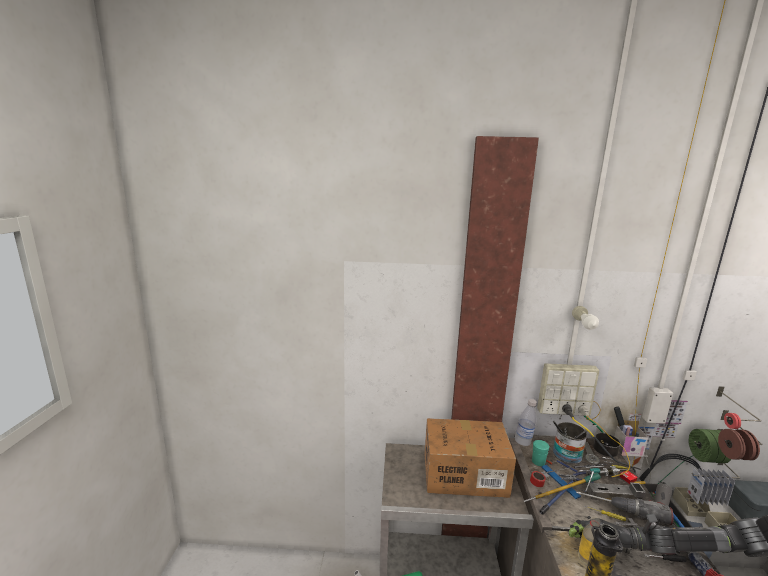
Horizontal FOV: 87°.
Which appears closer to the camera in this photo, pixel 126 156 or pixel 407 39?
pixel 407 39

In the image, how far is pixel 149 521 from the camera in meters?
1.911

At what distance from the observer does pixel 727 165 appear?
150.9 cm

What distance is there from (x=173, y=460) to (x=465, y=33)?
2.305 meters

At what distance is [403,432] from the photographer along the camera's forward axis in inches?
75.70

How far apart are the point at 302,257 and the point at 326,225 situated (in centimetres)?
17.2

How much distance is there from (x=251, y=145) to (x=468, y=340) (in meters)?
1.183

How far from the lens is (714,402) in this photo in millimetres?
1796

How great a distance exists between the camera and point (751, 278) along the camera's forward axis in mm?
1628

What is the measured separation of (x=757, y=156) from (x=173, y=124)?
7.218 feet

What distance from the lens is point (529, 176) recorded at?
59.94 inches

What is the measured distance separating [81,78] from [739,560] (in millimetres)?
3604

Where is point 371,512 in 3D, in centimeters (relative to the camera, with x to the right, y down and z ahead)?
(-6.4, 115.0, 207.4)

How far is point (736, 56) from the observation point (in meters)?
1.406

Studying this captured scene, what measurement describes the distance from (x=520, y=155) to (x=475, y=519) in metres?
1.356

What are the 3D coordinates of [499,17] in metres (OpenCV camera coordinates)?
(0.401, -0.940, 1.407)

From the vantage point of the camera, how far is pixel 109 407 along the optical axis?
5.295 feet

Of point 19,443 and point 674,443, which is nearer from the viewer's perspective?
point 19,443

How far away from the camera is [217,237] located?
5.539 ft

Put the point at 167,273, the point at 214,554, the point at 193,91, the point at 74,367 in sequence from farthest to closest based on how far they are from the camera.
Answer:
the point at 214,554, the point at 167,273, the point at 193,91, the point at 74,367

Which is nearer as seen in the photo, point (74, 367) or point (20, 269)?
point (20, 269)

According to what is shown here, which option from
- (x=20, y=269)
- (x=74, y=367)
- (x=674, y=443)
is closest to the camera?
(x=20, y=269)

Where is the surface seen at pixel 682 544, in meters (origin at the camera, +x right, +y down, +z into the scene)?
(0.908, 0.780, 1.231)
